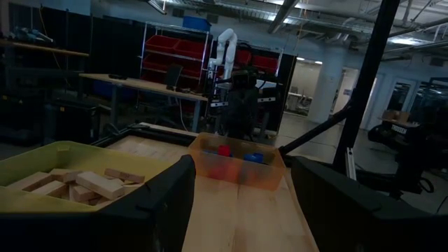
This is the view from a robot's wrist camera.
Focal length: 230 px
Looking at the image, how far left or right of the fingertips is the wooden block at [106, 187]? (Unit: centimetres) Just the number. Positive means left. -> 20.0
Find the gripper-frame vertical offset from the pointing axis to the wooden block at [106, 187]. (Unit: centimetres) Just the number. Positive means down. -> 15.6
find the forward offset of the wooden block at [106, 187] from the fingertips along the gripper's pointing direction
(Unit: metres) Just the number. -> 0.207
